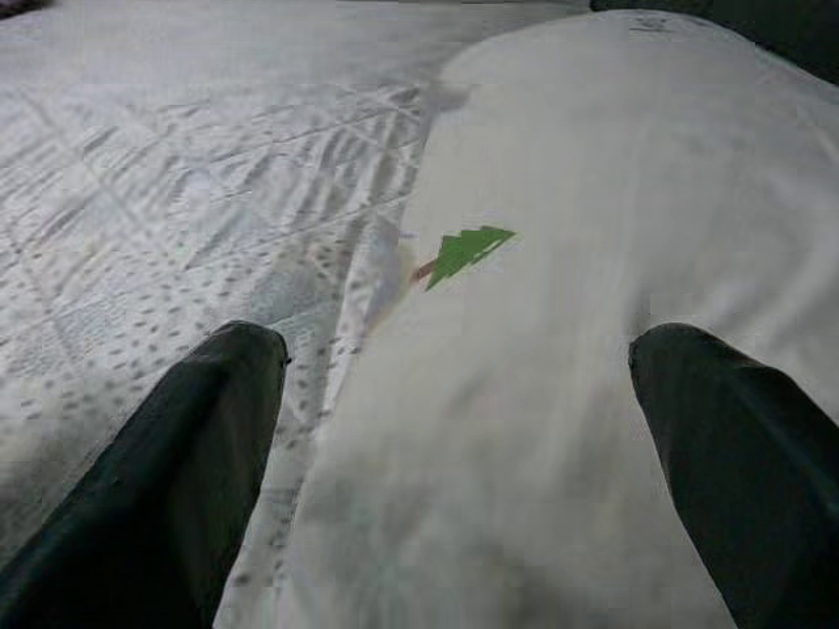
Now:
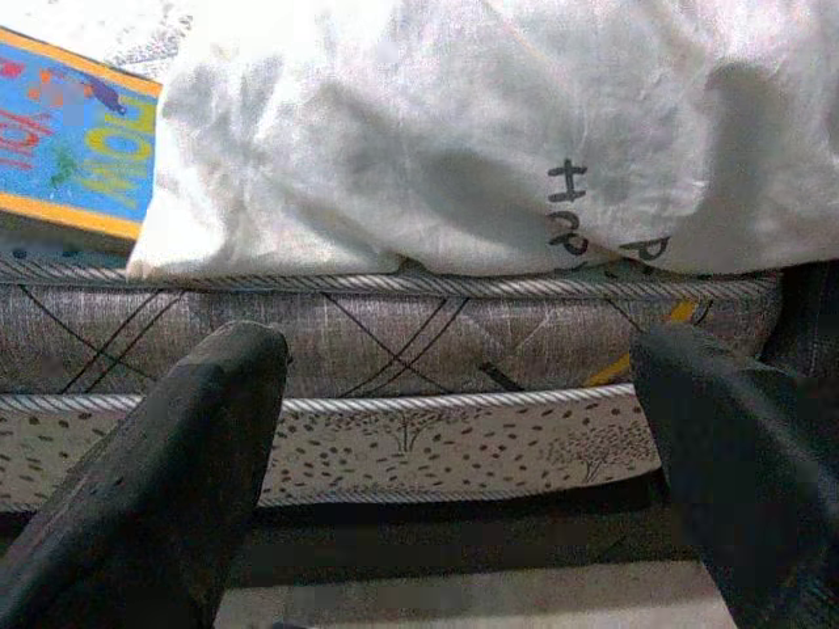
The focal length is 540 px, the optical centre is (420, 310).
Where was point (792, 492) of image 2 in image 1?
on the gripper
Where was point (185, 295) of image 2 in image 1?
out of view
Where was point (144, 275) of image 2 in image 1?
out of view
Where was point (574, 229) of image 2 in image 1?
out of view
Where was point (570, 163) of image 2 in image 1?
out of view
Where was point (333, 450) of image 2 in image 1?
out of view
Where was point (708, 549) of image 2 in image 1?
on the gripper
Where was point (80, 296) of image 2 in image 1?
out of view
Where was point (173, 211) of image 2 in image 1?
out of view
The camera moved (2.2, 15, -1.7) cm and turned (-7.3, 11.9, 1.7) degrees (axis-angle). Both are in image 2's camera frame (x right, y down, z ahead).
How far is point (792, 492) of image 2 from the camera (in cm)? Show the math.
Match in image 1: it moves with the camera, so can't triangulate
Estimated depth ≈ 6.1 cm
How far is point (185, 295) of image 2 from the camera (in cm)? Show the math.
Match in image 1: out of view, so can't triangulate
Estimated depth ≈ 24.7 cm
